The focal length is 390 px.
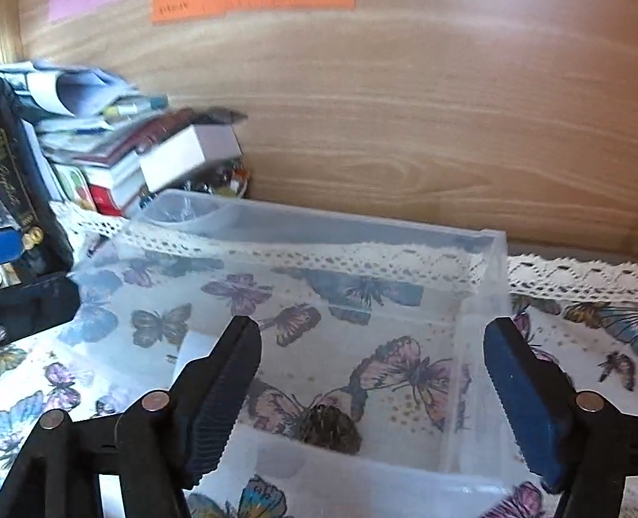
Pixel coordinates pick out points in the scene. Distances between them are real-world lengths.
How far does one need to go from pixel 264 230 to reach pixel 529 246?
0.793 ft

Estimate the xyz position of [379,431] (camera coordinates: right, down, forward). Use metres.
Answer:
(0.032, 0.100, 0.206)

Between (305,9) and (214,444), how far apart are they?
316mm

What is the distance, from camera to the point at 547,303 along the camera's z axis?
0.860 feet

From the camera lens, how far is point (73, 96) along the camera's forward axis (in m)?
0.297

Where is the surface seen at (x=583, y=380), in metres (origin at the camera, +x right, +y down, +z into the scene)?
(0.171, 0.086, 0.203)

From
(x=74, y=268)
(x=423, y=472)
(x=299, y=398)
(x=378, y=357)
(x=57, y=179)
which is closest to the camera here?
(x=423, y=472)

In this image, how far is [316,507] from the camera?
173 mm

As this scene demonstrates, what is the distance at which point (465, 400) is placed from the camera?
8.48 inches

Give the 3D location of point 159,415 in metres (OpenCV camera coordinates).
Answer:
(-0.034, 0.033, 0.072)

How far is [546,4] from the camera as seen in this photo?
21.1cm

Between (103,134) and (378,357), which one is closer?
(378,357)

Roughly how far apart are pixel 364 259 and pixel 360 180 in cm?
9.2

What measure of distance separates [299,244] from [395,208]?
0.112 m

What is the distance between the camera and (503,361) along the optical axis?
0.090 meters

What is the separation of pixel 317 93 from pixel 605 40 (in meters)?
0.256

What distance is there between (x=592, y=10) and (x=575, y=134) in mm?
112

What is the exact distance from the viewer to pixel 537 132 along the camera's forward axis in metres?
0.279

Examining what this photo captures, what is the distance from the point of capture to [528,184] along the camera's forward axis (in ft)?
1.021

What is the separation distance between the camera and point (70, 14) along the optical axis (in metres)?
0.318

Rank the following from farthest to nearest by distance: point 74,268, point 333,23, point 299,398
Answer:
1. point 74,268
2. point 333,23
3. point 299,398

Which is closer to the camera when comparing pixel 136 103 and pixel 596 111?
pixel 596 111

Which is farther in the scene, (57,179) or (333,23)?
(57,179)
